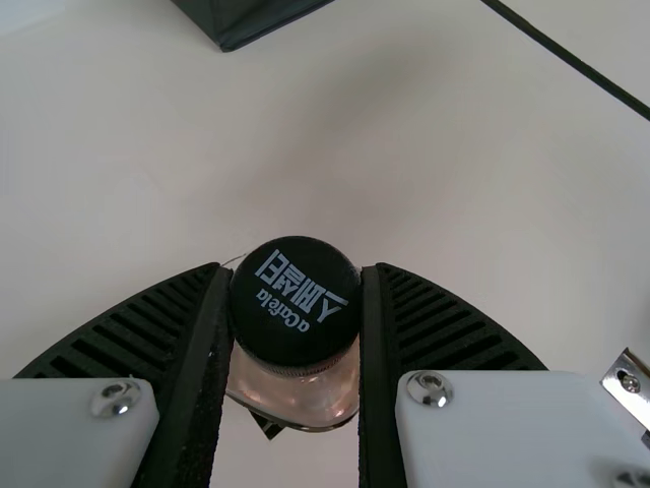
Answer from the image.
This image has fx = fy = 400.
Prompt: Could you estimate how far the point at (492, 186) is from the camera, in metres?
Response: Looking through the camera, the point at (492, 186) is about 0.346 m away.

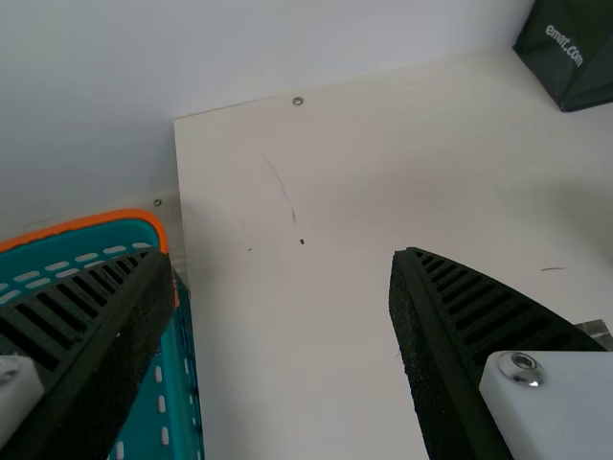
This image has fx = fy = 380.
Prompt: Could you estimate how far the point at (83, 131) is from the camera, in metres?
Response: Looking through the camera, the point at (83, 131) is about 0.479 m away.

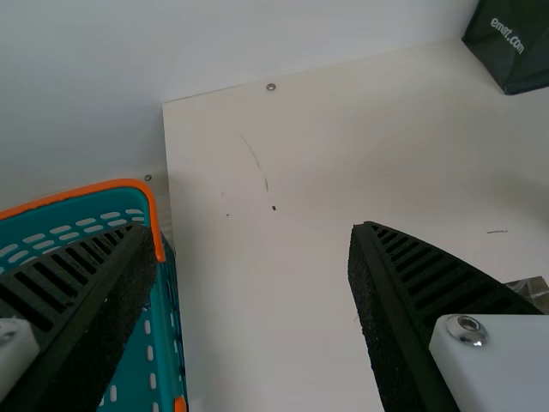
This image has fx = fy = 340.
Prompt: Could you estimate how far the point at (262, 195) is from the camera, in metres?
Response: Looking through the camera, the point at (262, 195) is about 0.425 m away.

